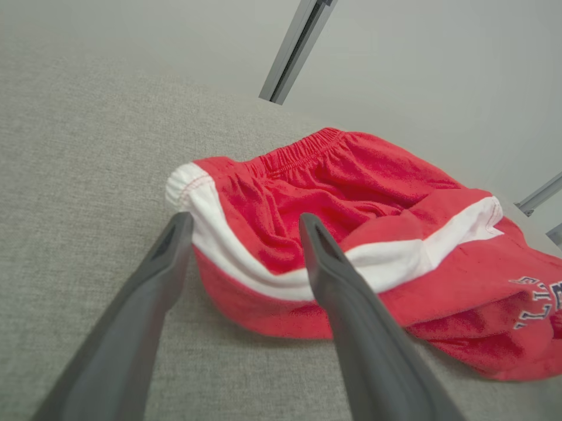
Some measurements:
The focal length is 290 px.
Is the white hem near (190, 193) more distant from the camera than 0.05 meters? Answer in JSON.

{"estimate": true}

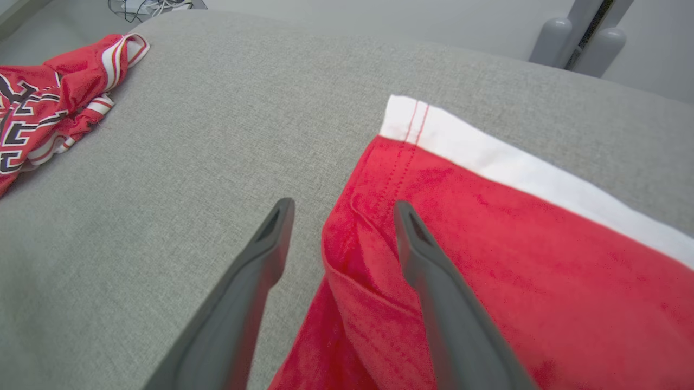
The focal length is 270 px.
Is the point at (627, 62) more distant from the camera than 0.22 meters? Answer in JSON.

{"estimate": true}

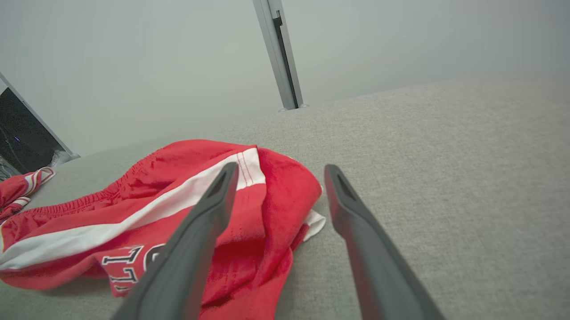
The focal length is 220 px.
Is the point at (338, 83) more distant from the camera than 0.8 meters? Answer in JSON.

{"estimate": false}

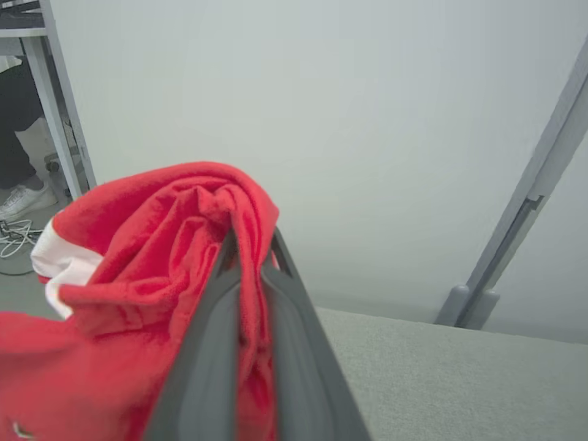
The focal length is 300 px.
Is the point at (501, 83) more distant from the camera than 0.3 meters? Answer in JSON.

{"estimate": true}

